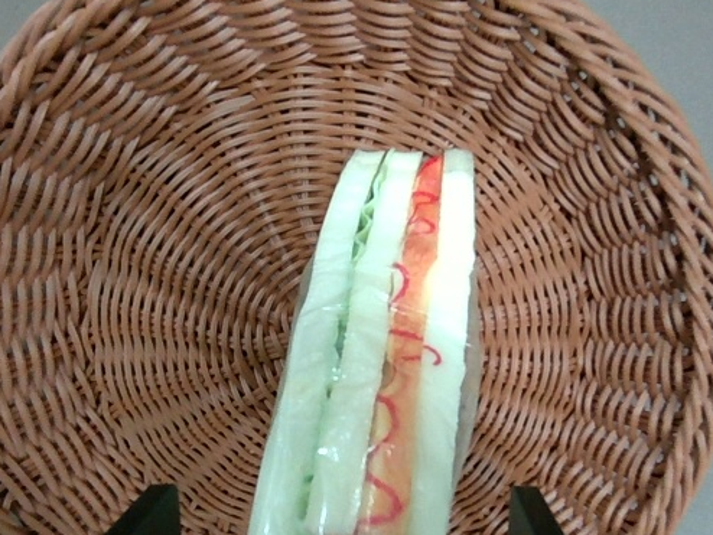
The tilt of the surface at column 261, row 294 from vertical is 86 deg.
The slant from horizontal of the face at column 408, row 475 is 39 deg.
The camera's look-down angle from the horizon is 84 deg.
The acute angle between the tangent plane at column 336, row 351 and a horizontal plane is 46 deg.
